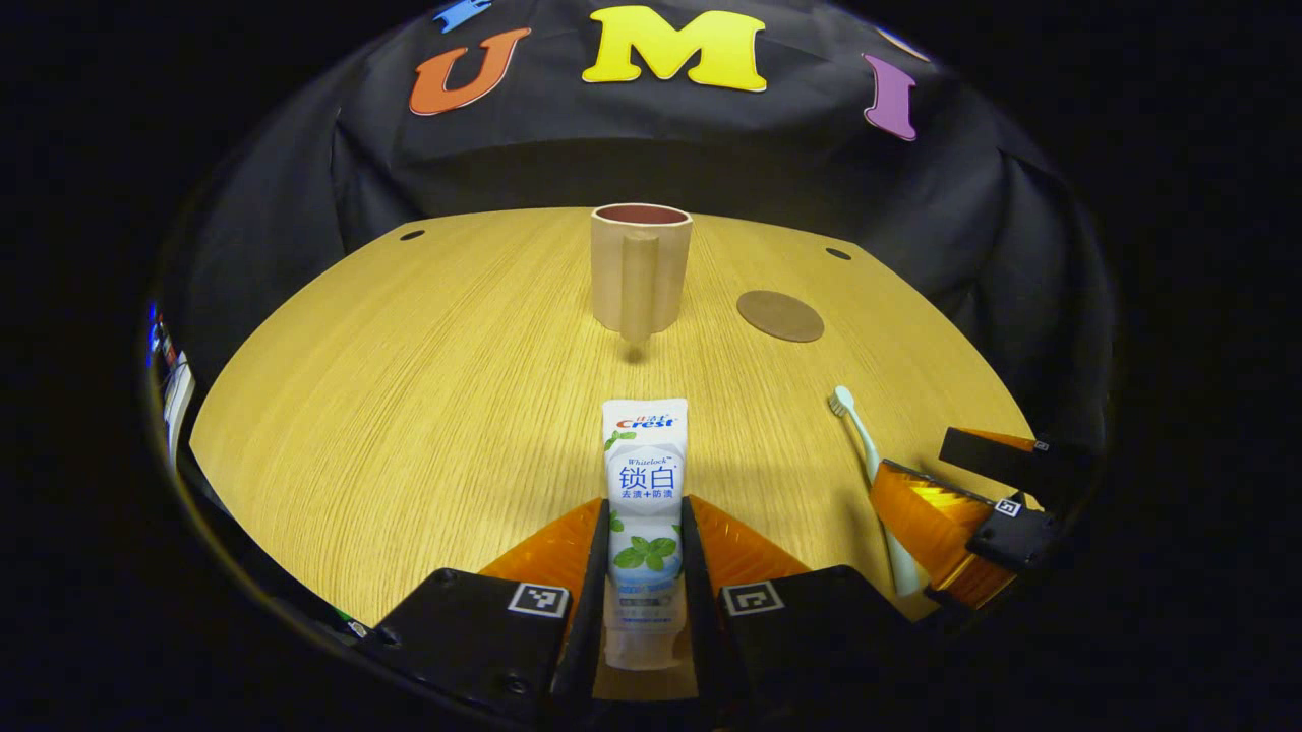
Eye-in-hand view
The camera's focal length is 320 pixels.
Say which is nearer to the lens: the beige cup at pixel [616, 230] or the toothpaste tube at pixel [644, 425].
Answer: the toothpaste tube
What's the straight distance from the toothbrush at pixel [842, 400] over to the beige cup at pixel [616, 230]? A rough figure will do. Don't use digits.
Answer: two hundred six millimetres
Does the beige cup at pixel [616, 230] stretch wider than 50 millimetres? Write 1 for yes and 0 for no.
Answer: 1
